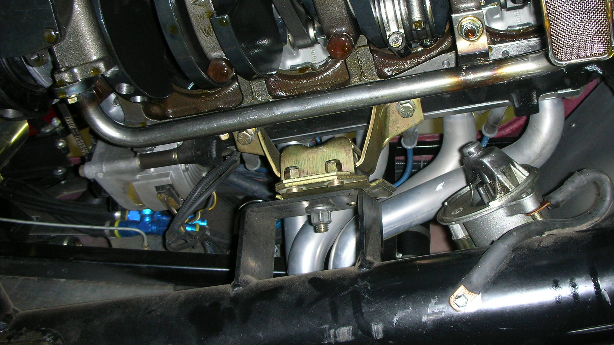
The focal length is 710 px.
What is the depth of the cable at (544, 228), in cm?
64.5
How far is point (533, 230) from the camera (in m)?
0.621
